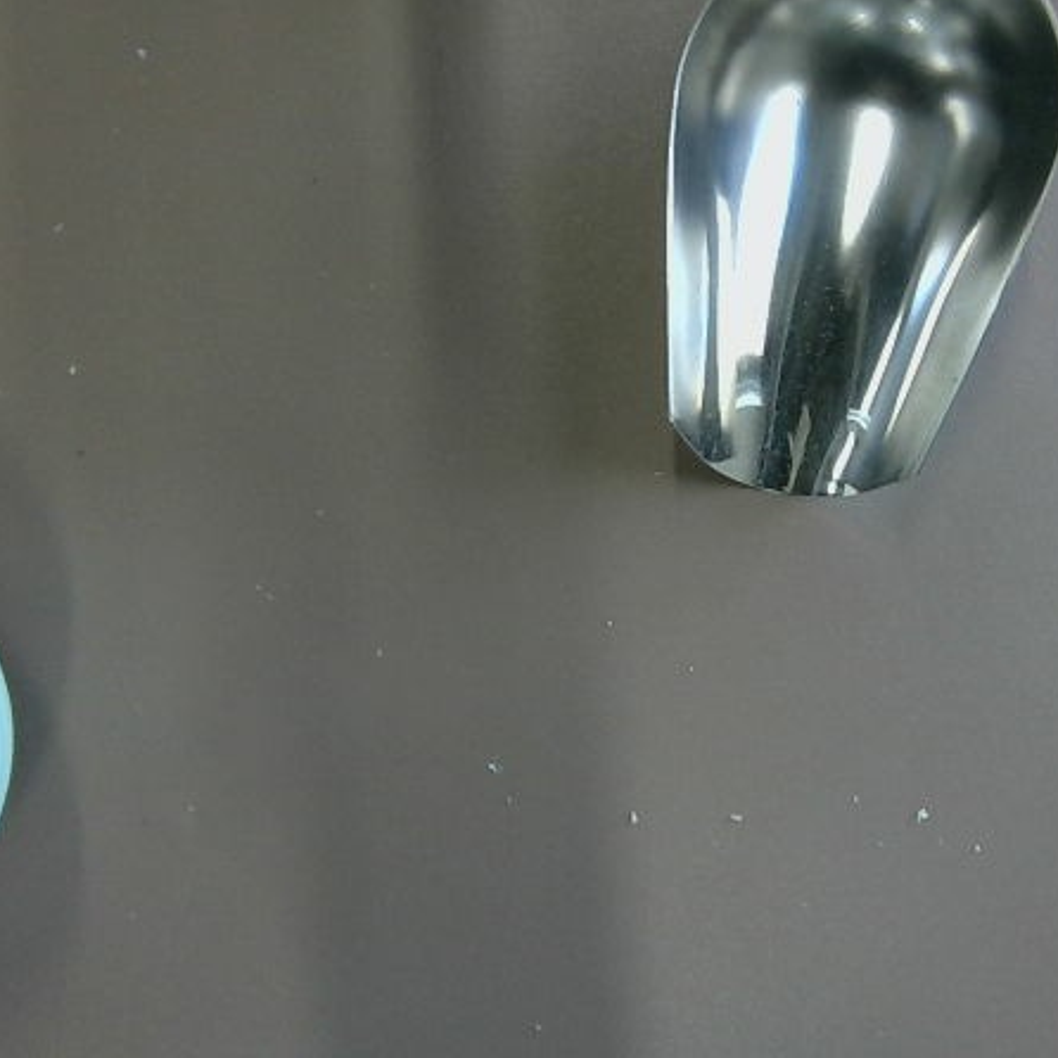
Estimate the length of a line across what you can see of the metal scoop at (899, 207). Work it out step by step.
Physical size ≈ 9.4 cm
Endpoints: (670, 207), (1037, 207)
Size in the image = 1037 − 670 = 367 px
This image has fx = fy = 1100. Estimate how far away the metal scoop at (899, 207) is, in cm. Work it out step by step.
Distance = focal length × physical size / size in the image = 1100 × 9.4 / 367 = 28.2 cm
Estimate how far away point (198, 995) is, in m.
0.321
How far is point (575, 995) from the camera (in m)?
0.315
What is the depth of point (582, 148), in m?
0.317
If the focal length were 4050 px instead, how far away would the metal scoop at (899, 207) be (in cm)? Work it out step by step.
Distance = focal length × physical size / size in the image = 4050 × 9.4 / 367 = 103.7 cm
